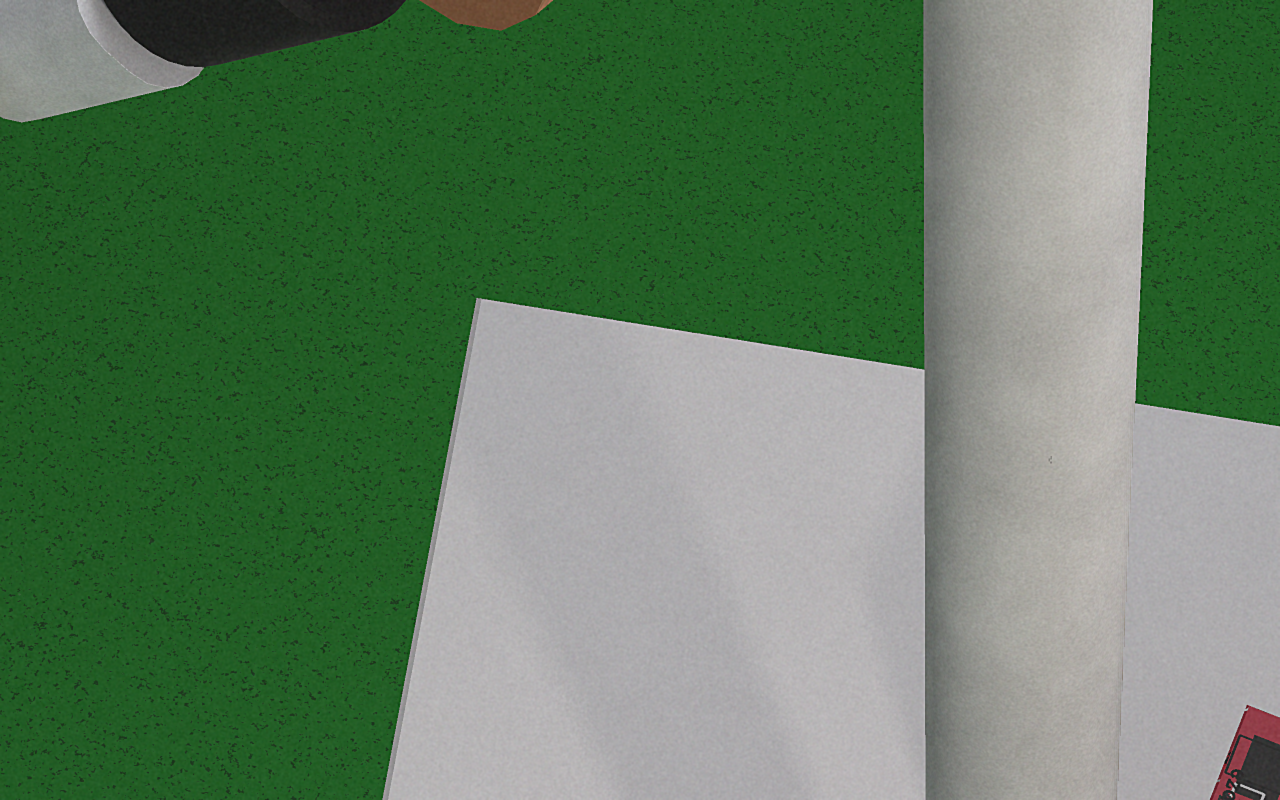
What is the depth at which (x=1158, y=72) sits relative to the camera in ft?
8.741

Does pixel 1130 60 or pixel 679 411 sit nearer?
pixel 1130 60

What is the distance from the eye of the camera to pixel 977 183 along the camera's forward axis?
0.881 meters

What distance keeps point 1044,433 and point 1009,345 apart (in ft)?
0.092

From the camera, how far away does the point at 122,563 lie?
230.0 cm

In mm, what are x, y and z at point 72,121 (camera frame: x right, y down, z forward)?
(-353, -173, 2522)

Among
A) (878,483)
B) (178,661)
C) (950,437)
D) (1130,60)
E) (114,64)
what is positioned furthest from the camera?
(178,661)

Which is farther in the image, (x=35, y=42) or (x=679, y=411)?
(x=679, y=411)

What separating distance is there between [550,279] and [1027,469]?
1.558 meters

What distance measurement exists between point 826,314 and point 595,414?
3.269ft

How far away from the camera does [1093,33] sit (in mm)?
851

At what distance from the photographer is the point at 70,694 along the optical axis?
7.336ft

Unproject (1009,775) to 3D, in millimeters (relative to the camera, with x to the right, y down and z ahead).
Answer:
(91, 93, 1002)

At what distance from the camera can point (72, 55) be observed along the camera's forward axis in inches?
41.50

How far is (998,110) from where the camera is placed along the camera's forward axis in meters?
0.864

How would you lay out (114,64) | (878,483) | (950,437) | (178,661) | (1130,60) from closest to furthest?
(1130,60), (950,437), (114,64), (878,483), (178,661)

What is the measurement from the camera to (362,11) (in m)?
1.026

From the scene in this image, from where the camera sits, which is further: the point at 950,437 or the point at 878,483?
the point at 878,483

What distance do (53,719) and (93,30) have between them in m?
1.224

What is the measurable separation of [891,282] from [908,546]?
3.424 ft

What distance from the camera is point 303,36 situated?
3.372 feet

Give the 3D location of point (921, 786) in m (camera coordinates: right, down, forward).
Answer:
(0.098, 0.134, 1.408)

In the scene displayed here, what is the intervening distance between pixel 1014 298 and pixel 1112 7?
79mm
